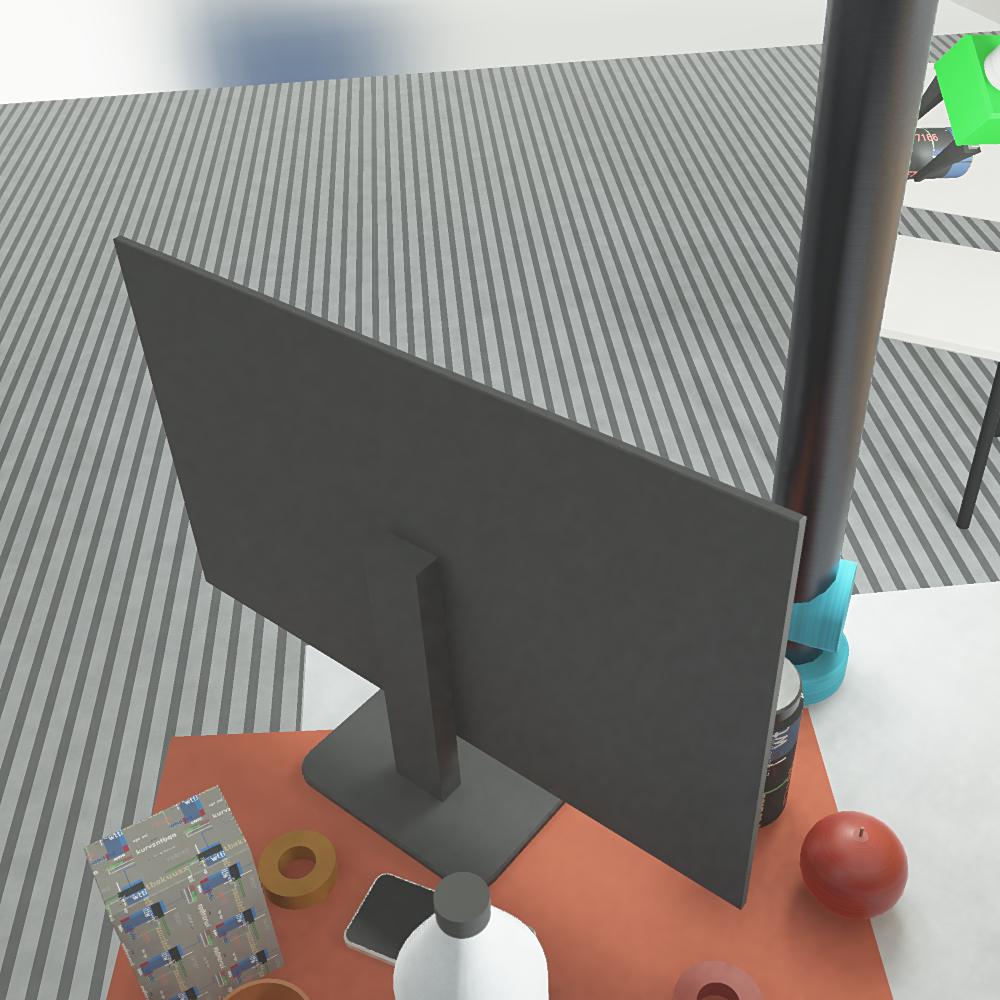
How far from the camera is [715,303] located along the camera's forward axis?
341.2 centimetres

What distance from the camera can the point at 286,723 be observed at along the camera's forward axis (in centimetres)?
225.2

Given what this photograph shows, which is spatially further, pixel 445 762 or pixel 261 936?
pixel 445 762

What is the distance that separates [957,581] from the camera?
8.119ft

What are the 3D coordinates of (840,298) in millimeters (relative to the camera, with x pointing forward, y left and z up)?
(832, -240, 142)

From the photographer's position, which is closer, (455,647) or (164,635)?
(455,647)

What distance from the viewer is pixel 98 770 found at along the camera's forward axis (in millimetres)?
2183

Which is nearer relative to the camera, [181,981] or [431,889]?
[181,981]

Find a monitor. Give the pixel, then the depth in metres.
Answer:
(479,585), 0.867 metres

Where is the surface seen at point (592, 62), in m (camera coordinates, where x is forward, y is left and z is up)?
(5.035, -0.395, 1.866)

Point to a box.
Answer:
(187, 901)

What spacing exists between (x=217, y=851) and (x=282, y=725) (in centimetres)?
144.4

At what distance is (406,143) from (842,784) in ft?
12.467

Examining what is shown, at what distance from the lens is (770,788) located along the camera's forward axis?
97.4cm

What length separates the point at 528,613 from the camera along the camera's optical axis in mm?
846

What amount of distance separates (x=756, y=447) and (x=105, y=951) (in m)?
1.802

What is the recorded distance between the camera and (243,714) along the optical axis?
7.461ft

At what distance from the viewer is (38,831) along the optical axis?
2083mm

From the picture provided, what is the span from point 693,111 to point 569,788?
160.29 inches
